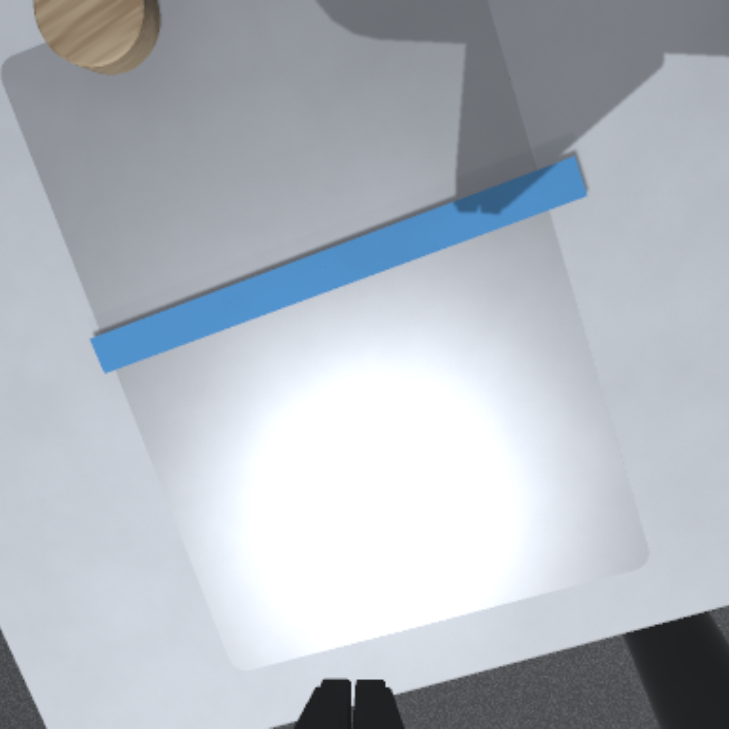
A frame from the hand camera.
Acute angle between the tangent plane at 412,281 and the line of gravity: 90 deg
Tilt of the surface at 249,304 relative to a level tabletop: 0 deg
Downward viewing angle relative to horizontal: 77 deg
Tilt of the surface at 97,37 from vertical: 90 deg
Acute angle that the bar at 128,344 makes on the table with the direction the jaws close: 21 deg
